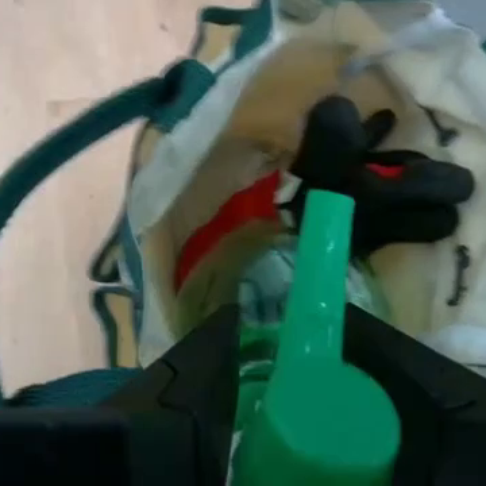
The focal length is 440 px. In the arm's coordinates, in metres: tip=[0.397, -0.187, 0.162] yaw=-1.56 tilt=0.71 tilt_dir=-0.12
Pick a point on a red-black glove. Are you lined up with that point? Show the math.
Red-black glove: at (382, 176)
Where the gripper would land, going straight down: (284, 318)
Error right in the image ~ 0.054 m
Error up in the image ~ 0.068 m
Image right, in the arm's axes = (cos(yaw), sin(yaw)) = (cos(-1.56), sin(-1.56)) = (0.011, -1.000)
Image up, in the arm's axes = (-sin(yaw), cos(yaw)) = (1.000, 0.011)
Move = error right * image right + error up * image up = 0.054 * (0.011, -1.000) + 0.068 * (1.000, 0.011) = (0.069, -0.053) m
New position = tip + move = (0.397, -0.187) + (0.069, -0.053) = (0.466, -0.240) m
Length of the move = sqrt(0.069**2 + (-0.053)**2) = 0.087 m
Lined up (within 0.02 m)? 0.087 >= 0.02, so no
